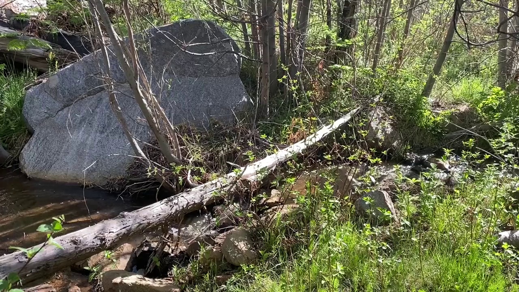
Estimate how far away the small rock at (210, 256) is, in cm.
325.6
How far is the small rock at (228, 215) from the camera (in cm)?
372.7
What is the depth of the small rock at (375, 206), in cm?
351.0
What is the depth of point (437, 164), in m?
5.148
